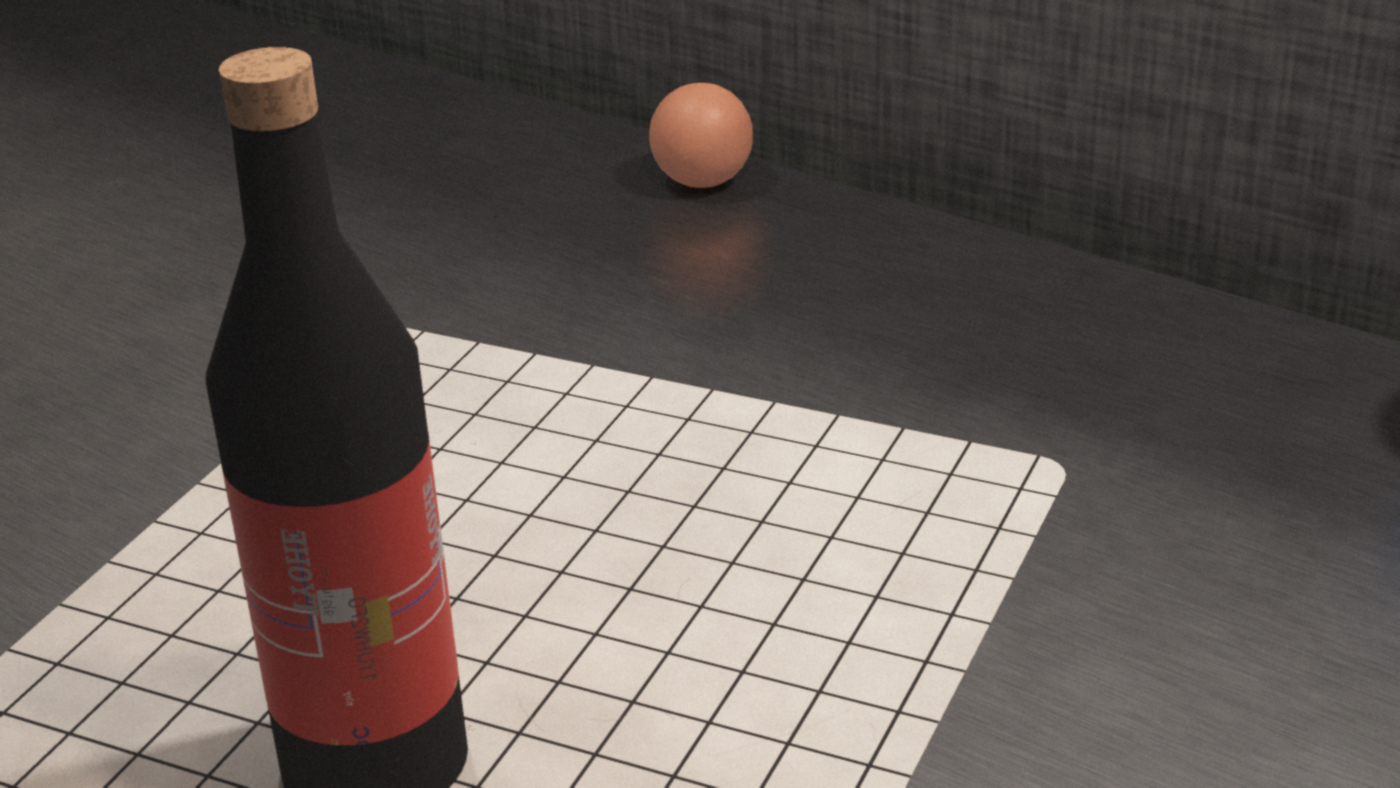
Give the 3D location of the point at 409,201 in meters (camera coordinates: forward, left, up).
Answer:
(1.269, 0.181, 0.120)

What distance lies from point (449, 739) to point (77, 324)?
46.3 cm

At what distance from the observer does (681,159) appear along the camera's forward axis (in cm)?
123.6

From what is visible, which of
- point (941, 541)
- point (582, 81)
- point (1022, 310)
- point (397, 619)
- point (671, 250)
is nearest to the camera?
point (397, 619)

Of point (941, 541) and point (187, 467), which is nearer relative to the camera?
point (941, 541)

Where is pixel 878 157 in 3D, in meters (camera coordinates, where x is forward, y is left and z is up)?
(1.311, -0.115, 0.152)

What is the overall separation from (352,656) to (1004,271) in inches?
21.08

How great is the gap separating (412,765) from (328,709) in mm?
44

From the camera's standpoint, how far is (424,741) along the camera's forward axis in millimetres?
789

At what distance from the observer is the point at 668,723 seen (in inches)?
33.08

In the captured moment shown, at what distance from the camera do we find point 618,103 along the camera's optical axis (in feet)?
4.701

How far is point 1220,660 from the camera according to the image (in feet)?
2.828

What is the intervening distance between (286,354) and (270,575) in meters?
0.092

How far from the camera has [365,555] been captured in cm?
73.4

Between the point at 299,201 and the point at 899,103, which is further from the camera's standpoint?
the point at 899,103

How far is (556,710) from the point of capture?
33.46 inches

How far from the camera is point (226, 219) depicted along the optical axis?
1.257 metres
